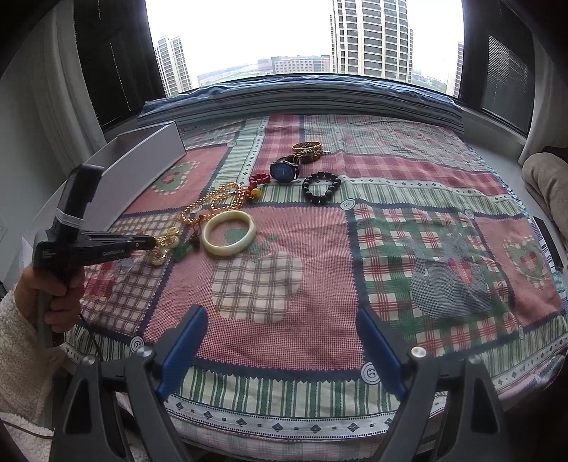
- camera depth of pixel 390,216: 12 inches
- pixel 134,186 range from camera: 15 inches
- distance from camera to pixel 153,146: 16 inches
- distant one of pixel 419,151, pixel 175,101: pixel 175,101
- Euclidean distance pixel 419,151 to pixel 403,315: 17 inches
